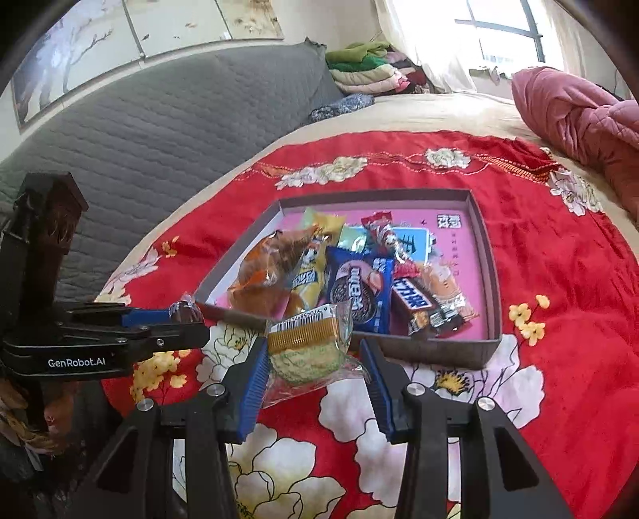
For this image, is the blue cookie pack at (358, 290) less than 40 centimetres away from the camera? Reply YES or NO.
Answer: YES.
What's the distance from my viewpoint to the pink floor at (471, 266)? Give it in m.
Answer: Its depth is about 0.211 metres.
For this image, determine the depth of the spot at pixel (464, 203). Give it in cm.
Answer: Estimated at 27.4 centimetres.
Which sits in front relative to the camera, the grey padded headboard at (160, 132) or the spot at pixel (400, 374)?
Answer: Pretty sure it's the spot at pixel (400, 374).
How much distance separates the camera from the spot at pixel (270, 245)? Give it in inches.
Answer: Maybe 8.1 inches.
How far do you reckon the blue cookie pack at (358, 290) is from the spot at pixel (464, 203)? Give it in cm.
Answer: Straight line: 21.3 centimetres.
